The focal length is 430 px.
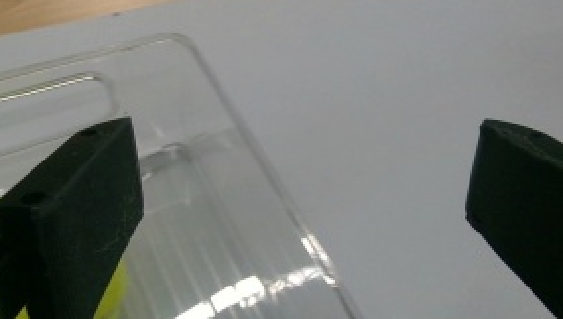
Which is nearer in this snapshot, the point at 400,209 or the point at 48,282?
the point at 48,282

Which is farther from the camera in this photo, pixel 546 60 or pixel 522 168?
pixel 546 60

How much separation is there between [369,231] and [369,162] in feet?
0.15

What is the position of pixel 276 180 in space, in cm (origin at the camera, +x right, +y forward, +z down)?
(-0.3, 23.9, 1.2)

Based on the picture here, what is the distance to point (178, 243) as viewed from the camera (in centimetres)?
21.0

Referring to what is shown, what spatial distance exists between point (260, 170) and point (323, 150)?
4.2cm

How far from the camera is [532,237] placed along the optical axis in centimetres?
8.4

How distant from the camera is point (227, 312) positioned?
195 millimetres

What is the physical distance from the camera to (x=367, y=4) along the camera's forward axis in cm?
34.7

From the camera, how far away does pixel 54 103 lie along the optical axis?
0.804ft

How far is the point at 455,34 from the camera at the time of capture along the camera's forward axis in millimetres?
342

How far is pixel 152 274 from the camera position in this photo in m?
0.20

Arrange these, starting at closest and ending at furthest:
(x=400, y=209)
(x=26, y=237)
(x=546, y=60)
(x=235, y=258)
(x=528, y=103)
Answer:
(x=26, y=237), (x=235, y=258), (x=400, y=209), (x=528, y=103), (x=546, y=60)

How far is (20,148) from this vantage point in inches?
8.85

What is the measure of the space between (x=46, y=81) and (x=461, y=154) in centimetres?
23.4

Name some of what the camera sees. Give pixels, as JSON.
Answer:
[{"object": "clear plastic box", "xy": [254, 160]}]

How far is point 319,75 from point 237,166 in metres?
0.09

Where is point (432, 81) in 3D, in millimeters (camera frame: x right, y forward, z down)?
(107, 306, -55)
